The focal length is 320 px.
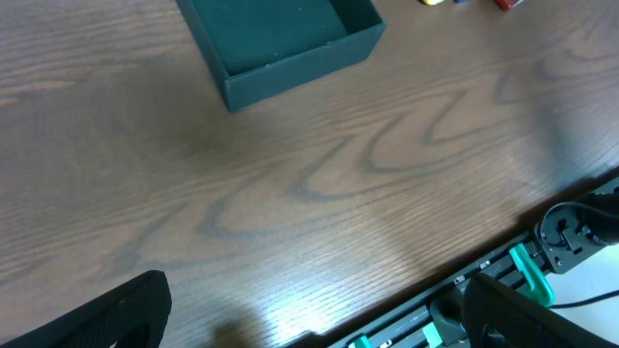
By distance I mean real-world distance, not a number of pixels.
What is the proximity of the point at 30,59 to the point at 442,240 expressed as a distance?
54.4 cm

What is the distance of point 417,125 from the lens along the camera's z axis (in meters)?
0.440

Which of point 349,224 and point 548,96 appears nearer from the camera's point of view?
point 349,224

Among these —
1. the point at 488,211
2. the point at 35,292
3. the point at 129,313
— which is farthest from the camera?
the point at 488,211

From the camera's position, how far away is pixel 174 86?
396mm

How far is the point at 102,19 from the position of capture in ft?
1.307

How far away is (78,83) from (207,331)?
12.66 inches

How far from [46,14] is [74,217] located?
252mm

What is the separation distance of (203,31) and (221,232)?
0.721ft

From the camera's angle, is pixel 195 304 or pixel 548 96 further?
pixel 548 96

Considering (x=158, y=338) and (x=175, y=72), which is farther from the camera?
(x=175, y=72)

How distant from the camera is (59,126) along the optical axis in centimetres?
36.4

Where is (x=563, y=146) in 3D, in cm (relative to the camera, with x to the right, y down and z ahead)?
(38.3, -4.1, 47.5)

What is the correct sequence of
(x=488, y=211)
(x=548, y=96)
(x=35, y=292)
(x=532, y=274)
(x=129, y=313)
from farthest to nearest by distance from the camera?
(x=548, y=96) > (x=488, y=211) > (x=532, y=274) > (x=35, y=292) > (x=129, y=313)

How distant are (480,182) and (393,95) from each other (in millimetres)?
170

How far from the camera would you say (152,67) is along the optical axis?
0.396m

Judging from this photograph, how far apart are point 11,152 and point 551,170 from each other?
68.9 centimetres

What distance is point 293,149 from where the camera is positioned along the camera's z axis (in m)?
0.404

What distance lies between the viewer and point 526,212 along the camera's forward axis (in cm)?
44.1

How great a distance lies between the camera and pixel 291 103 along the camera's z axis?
416 mm

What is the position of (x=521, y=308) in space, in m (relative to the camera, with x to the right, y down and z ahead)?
(0.047, 0.030, 0.070)

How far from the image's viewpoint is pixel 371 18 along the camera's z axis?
394 mm

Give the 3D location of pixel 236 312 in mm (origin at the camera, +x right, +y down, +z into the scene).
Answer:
(-80, 154, 354)
